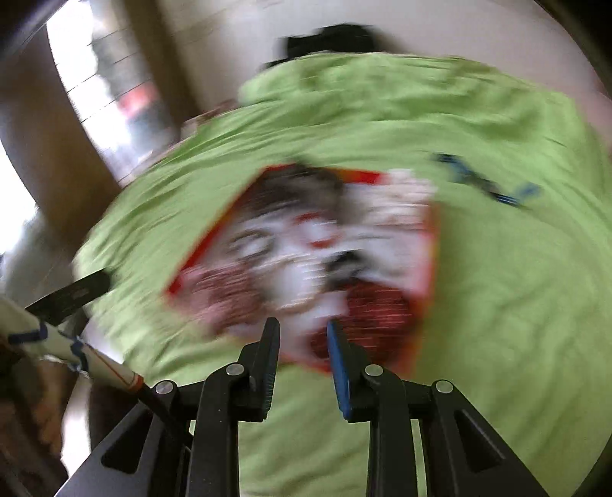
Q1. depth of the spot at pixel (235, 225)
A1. 317 mm.

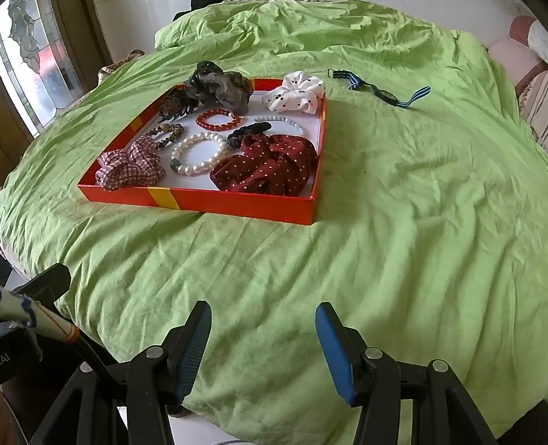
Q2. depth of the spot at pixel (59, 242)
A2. 178 mm.

